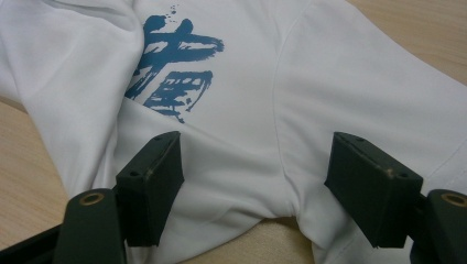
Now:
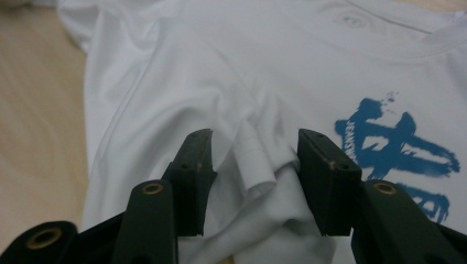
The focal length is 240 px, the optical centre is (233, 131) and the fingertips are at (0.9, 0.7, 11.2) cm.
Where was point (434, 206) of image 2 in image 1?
[200, 81]
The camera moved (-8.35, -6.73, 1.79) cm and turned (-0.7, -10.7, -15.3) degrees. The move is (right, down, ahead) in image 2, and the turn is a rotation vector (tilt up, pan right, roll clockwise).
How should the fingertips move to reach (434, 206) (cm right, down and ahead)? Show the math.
In image 1: (200, 81)
Lens distortion: small
Corrected for the turn = (200, 81) rotated by (0.7, 10.7, 15.3) degrees = (259, 77)
Parallax in x = 259 − 434 = -175 px
Pixels from centre = 259 − 233 = 26 px
Depth = (focal length × move right − pixels from centre × move ahead) ÷ parallax = (240 × (-8.35) − 26 × 1.79) ÷ (-175) = (-2004 − 46.54) ÷ (-175) = -2050.54 ÷ (-175) = 11.7 cm
Right of the camera = (x − centre x) × depth ÷ focal length = (434 − 233) × 11.7 ÷ 240 = 9.8 cm
Down from the camera = (y − centre y) × depth ÷ focal length = (206 − 131) × 11.7 ÷ 240 = 3.7 cm
Offset = (right, down, depth) − fingertips = (9.8, 3.7, 11.7) − (0.9, 0.7, 11.2) = (8.9, 3.0, 0.5) cm
Is that point where the fingertips would close? no
